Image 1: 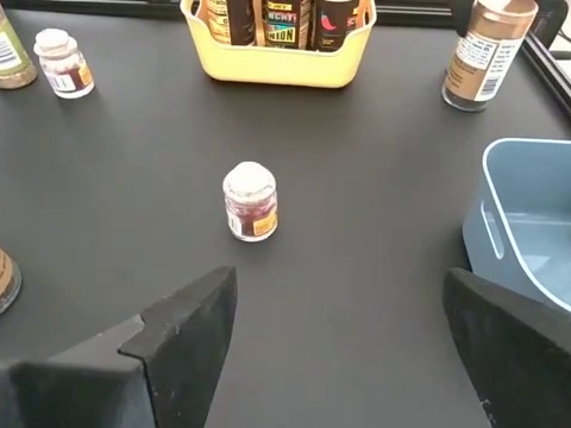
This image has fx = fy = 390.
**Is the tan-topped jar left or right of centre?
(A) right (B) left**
(A)

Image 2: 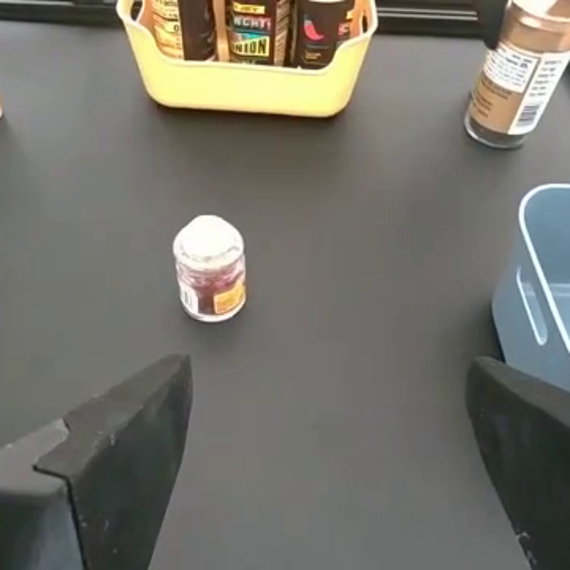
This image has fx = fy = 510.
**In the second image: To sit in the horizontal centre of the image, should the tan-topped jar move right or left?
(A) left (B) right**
(A)

